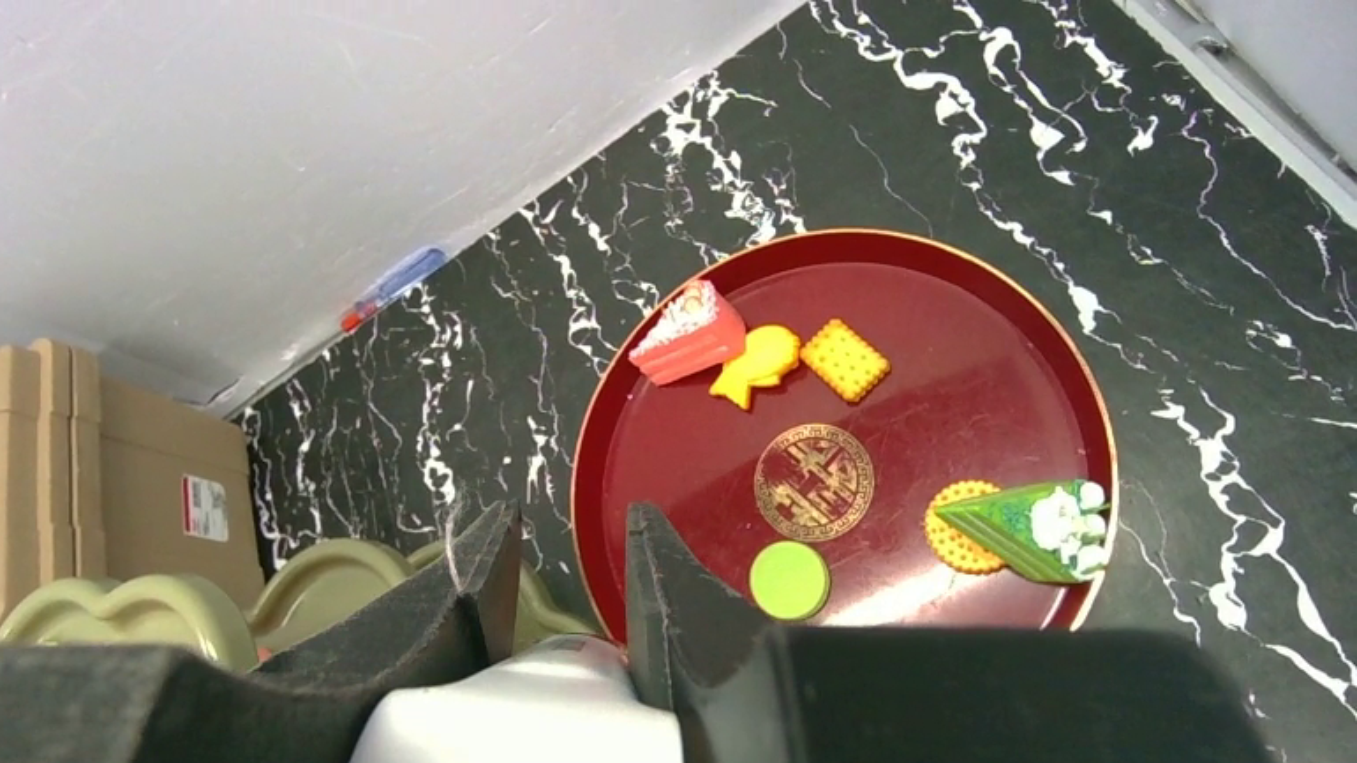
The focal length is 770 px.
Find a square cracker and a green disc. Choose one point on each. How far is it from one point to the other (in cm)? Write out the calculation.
Square cracker: pixel (843, 358), depth ~ 45.1 cm
Green disc: pixel (788, 578), depth ~ 43.5 cm
Gap across the image ~ 13.2 cm
Depth gap = 45.1 - 43.5 = 1.6 cm
Total distance = sqrt(gap across the image**2 + depth gap**2) = sqrt(13.2**2 + 1.6**2) = 13.3 cm
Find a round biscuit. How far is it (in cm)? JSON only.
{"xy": [957, 550], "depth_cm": 39.4}
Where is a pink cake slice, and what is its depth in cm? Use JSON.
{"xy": [688, 337], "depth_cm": 47.0}
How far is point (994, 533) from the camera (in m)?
0.365
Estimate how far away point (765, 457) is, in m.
0.467
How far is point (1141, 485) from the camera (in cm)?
37.7
